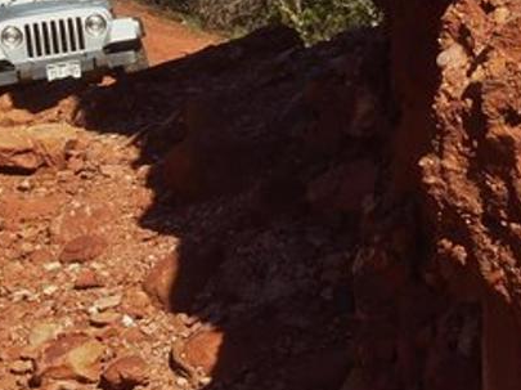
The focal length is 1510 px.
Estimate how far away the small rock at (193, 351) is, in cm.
651.6
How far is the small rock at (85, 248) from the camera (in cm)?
762.1
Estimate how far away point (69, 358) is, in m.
6.615
